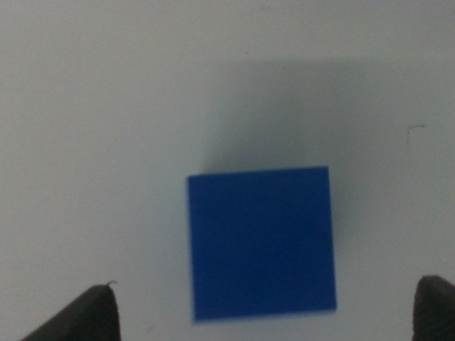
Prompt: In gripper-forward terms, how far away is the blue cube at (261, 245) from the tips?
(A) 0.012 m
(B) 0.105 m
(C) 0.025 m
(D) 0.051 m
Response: D

